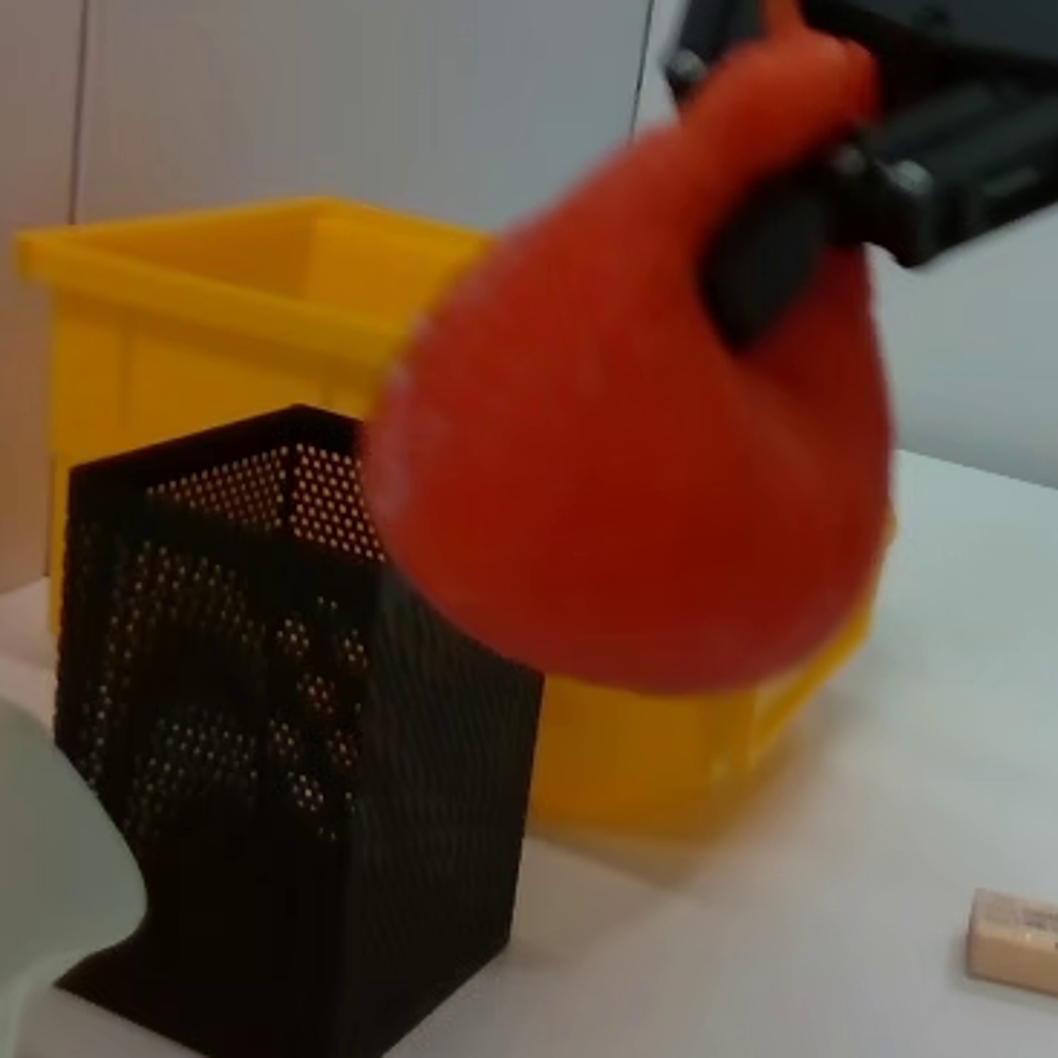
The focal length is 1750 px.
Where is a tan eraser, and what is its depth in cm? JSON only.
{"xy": [1030, 944], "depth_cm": 41.1}
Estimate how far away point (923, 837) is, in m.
0.479
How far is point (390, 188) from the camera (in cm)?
69.0
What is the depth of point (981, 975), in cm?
41.4
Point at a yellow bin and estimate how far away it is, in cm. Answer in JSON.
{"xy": [197, 321], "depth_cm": 45.2}
